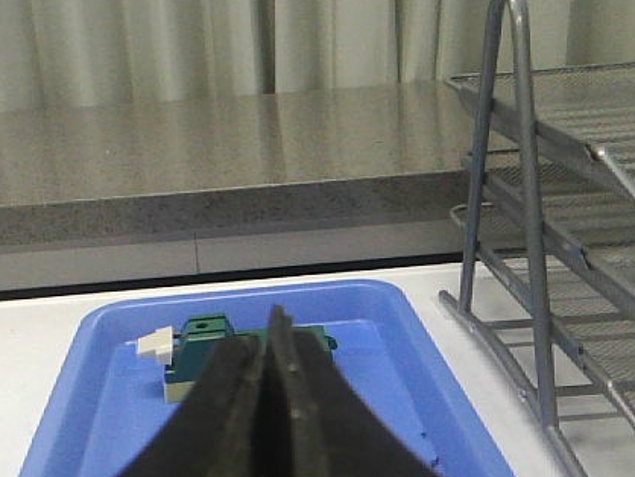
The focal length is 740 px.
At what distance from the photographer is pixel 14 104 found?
1262 millimetres

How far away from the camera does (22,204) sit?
69.5 cm

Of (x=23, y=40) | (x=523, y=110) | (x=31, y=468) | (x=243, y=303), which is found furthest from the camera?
(x=23, y=40)

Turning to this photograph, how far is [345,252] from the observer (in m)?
0.754

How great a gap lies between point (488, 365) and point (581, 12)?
1.019 m

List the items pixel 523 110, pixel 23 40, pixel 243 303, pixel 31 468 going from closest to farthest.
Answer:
1. pixel 31 468
2. pixel 523 110
3. pixel 243 303
4. pixel 23 40

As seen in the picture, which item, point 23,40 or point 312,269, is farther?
point 23,40

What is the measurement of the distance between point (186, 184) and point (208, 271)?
0.090 metres

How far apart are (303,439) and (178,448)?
1.4cm

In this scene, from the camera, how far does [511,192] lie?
51.0 cm

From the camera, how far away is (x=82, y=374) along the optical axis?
0.524 m

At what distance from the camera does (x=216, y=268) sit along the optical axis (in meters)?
0.745

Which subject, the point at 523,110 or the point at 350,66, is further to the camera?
the point at 350,66

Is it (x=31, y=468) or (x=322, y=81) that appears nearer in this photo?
(x=31, y=468)

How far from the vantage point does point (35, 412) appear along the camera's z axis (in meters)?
0.529

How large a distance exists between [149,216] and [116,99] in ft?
2.148

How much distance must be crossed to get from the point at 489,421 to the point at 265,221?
310 mm

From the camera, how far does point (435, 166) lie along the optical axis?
74.7 centimetres

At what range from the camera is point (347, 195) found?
72.6cm

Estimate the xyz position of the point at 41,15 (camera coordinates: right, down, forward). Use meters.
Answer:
(-0.472, -0.381, 1.240)

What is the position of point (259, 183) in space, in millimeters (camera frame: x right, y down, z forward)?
(-57, -55, 728)

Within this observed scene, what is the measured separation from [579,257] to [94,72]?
1.040 m

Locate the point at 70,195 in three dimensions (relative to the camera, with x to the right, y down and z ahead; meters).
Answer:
(-0.243, -0.043, 0.720)
